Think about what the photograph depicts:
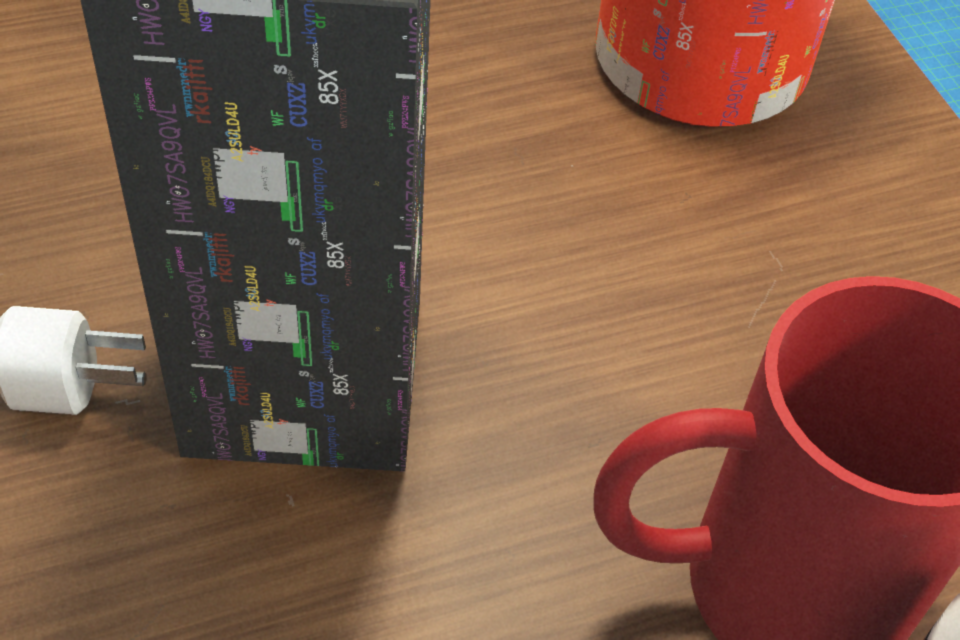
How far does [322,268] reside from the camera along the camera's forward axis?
0.36m

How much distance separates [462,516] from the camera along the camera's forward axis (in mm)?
426

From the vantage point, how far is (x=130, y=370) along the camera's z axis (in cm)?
42.2

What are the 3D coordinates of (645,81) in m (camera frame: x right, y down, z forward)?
(0.064, -0.092, 0.527)

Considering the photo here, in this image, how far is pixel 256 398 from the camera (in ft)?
1.33

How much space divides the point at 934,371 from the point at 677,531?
0.09 m

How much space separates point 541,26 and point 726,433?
0.908ft

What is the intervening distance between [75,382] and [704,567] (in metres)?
0.20

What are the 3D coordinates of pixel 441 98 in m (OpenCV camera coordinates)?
(-0.015, -0.088, 0.541)

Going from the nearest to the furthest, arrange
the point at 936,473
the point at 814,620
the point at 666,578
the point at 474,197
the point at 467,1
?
the point at 814,620, the point at 936,473, the point at 666,578, the point at 474,197, the point at 467,1

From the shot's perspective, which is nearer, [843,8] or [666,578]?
[666,578]

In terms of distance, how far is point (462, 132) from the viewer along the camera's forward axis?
53.0 cm

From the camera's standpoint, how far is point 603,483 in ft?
1.19

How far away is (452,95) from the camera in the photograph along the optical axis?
1.781 ft

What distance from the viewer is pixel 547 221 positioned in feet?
1.66

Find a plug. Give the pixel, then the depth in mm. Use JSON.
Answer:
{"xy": [57, 360], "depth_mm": 415}

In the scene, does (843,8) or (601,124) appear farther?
(843,8)

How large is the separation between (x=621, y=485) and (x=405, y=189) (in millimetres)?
97
